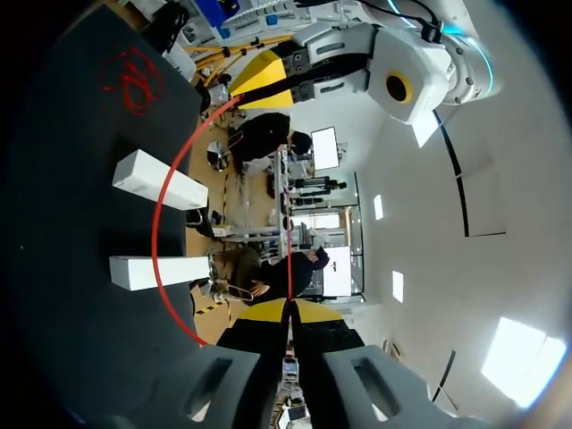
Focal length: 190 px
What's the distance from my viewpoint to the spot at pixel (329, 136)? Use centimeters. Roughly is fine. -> 240 centimeters, roughly.
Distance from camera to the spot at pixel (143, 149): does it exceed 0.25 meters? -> yes
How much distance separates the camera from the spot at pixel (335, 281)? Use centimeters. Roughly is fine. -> That's 215 centimeters.
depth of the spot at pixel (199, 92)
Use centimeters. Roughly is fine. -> Approximately 138 centimeters.
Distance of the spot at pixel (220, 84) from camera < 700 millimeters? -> no
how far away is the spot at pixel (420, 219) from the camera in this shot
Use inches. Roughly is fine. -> I'd say 91 inches.
